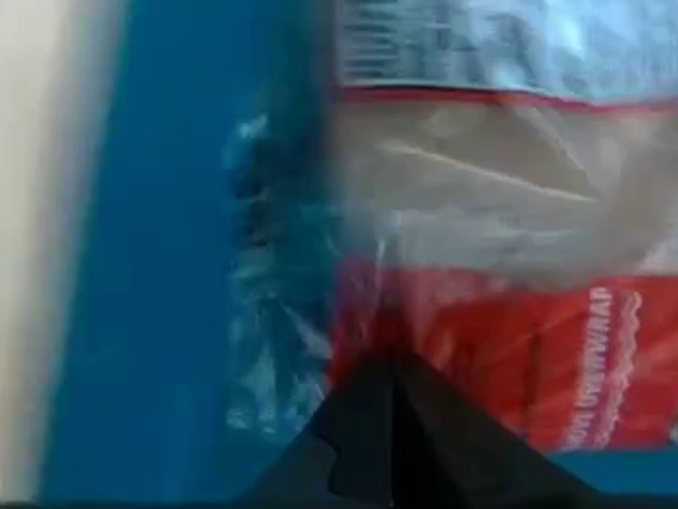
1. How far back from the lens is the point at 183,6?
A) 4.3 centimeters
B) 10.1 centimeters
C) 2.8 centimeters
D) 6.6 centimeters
B) 10.1 centimeters
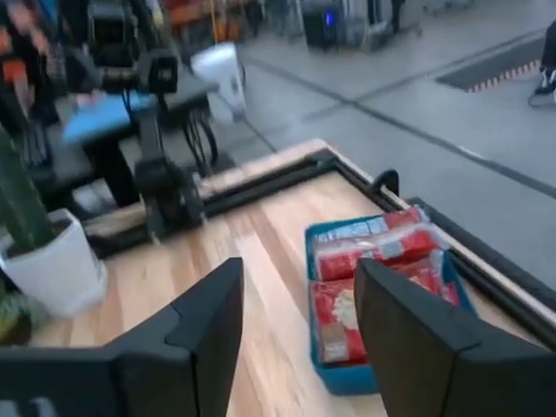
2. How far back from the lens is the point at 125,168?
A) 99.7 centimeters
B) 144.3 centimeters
A) 99.7 centimeters
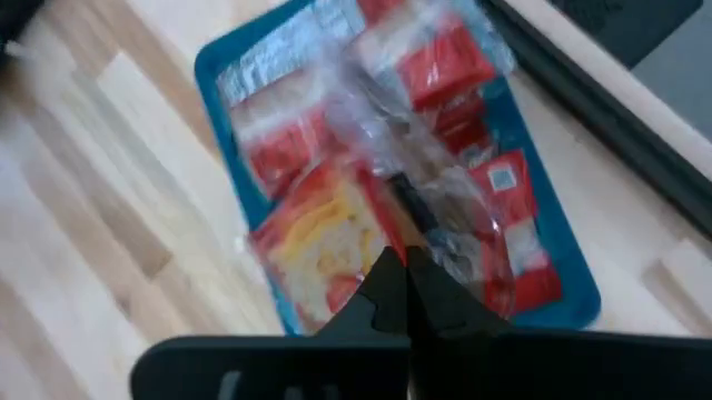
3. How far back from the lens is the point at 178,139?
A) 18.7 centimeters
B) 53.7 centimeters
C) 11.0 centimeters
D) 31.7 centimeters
D) 31.7 centimeters
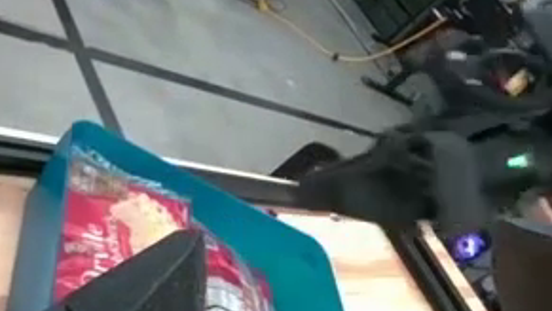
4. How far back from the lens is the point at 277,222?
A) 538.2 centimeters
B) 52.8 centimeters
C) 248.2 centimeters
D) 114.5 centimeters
B) 52.8 centimeters
